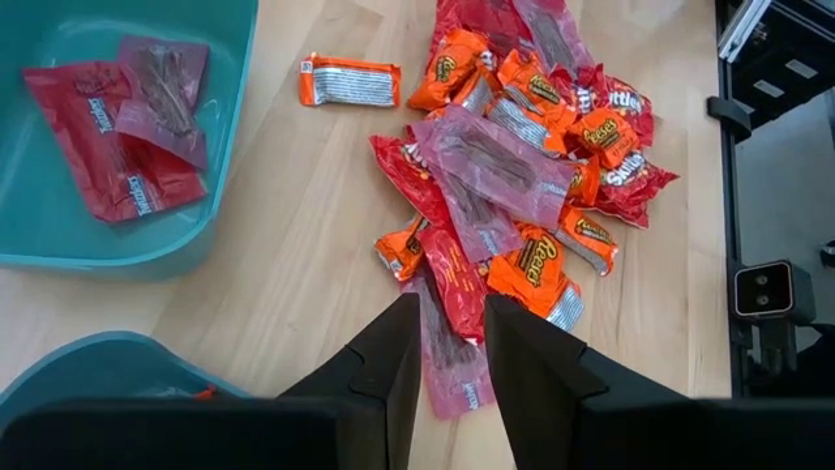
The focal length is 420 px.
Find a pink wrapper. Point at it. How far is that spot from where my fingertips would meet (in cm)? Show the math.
Where the fingertips would meet: at (460, 312), depth: about 11.0 cm
Pink wrapper: at (467, 145), depth: about 31.2 cm
Ahead = object depth - fingertip depth = 31.2 - 11.0 = 20.2 cm
Right of the fingertips: about 2.4 cm
Down from the fingertips: about -8.8 cm
Distance = sqrt(ahead^2 + right^2 + down^2) = sqrt(20.2^2 + 2.4^2 + (-8.8)^2) = 22.2 cm
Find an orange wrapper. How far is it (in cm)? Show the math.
Position in the image: (341, 80)
Edge pixels: (300, 79), (400, 81)
Size in the image = sqrt((400 - 300)^2 + (81 - 79)^2) = 100 px
True size: about 7.5 cm
Distance from the camera = focal length * true size / size in the image = 420 * 7.5 / 100 = 31.5 cm
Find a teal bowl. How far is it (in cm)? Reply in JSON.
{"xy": [56, 33], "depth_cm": 26.9}
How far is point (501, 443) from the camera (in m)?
0.276
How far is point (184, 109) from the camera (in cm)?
27.6
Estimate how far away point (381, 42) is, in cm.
35.8
